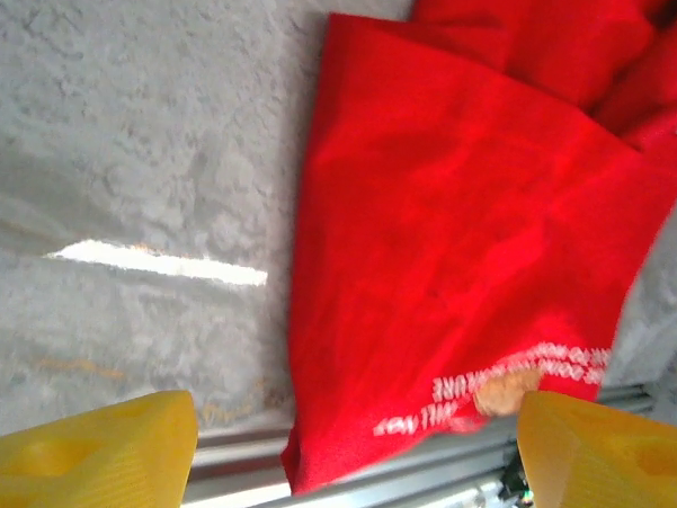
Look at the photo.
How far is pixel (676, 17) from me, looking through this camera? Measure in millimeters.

About 199mm.

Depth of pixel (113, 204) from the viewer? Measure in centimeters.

I'd say 12.1cm.

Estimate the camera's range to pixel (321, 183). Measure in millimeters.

It's roughly 140mm from the lens.

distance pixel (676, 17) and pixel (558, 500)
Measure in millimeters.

Roughly 230mm.

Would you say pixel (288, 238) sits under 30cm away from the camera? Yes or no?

Yes

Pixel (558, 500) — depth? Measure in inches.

Looks like 3.0in.

